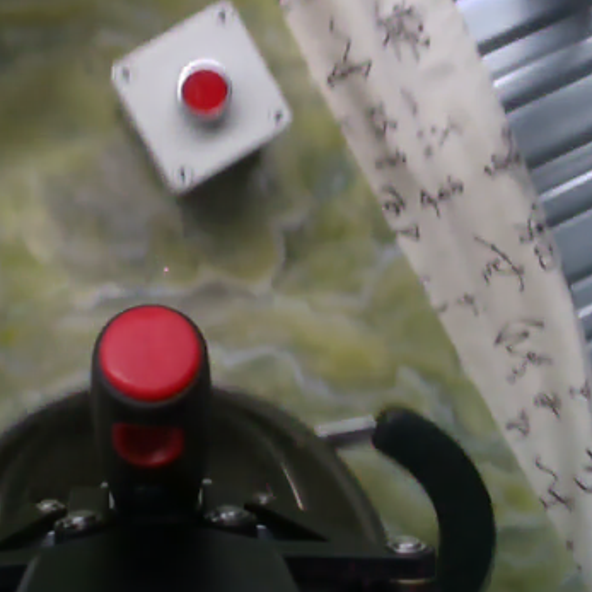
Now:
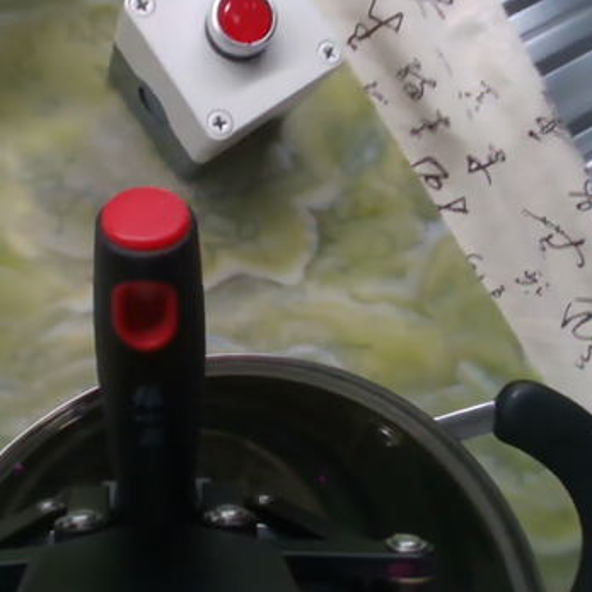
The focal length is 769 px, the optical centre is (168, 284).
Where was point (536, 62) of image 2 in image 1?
[503, 100]
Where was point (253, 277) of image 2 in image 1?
[227, 284]
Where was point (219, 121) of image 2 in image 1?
[183, 172]
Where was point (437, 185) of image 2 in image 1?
[395, 212]
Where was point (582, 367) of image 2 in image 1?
[513, 380]
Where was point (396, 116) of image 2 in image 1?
[364, 149]
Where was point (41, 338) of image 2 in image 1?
[51, 328]
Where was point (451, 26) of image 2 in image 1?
[423, 68]
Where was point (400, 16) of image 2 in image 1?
[369, 63]
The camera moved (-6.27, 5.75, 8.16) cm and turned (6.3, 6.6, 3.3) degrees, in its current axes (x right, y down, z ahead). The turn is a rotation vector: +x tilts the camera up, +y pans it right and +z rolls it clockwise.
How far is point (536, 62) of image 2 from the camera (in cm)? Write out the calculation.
In image 1: (503, 100)
Lens distortion: small
With the camera's turn undone = (503, 100) rotated by (-6.3, -6.6, -3.3) degrees = (389, 178)
Parallax in x = 389 - 536 = -147 px
Pixels from centre = 389 - 168 = 221 px
Depth = (focal length * move right - pixels from centre * move ahead) / parallax = (769 * (-6.27) - 221 * 8.16) / (-147) = (-4821.63 - 1803.36) / (-147) = -6624.99 / (-147) = 45.1 cm
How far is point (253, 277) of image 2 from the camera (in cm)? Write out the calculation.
In image 1: (227, 284)
Lens distortion: small
With the camera's turn undone = (227, 284) rotated by (-6.3, -6.6, -3.3) degrees = (141, 368)
Parallax in x = 141 - 253 = -112 px
Pixels from centre = 141 - 168 = -27 px
Depth = (focal length * move right - pixels from centre * move ahead) / parallax = (769 * (-6.27) - (-27) * 8.16) / (-112) = (-4821.63 - (-220.32)) / (-112) = -4601.31 / (-112) = 41.1 cm
